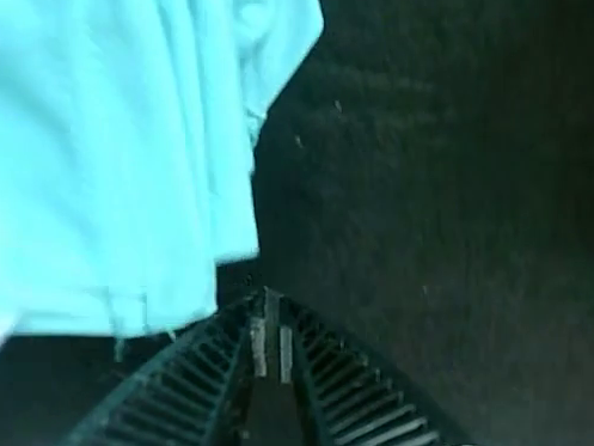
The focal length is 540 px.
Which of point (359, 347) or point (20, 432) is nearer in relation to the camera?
point (359, 347)

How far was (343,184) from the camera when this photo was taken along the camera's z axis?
0.134 m

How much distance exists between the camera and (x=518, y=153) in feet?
0.432

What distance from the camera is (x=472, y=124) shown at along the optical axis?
130 millimetres

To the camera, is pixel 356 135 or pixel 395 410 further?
pixel 356 135

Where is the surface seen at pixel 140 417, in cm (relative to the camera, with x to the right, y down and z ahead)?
(-2.6, 3.3, 9.2)

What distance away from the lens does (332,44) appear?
127mm

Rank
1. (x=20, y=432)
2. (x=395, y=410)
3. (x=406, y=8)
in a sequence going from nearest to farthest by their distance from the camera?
(x=395, y=410) → (x=406, y=8) → (x=20, y=432)

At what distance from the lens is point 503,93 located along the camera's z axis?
0.422ft

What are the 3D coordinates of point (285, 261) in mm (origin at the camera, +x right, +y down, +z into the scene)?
(-3, 10, 139)

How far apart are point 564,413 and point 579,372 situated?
1.3cm

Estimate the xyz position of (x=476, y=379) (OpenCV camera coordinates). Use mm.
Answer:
(49, 42, 145)

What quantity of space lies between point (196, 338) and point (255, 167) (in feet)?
0.146

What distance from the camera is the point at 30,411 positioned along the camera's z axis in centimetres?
15.5

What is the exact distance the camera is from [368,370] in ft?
0.344

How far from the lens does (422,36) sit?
126mm

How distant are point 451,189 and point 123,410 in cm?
8.9

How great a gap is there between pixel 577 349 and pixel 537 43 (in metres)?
0.080

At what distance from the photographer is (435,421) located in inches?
3.57

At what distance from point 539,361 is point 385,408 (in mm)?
70

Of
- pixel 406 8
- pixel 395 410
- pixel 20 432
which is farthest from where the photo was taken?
pixel 20 432

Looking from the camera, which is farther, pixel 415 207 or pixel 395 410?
pixel 415 207

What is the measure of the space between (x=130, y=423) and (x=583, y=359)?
0.384 feet
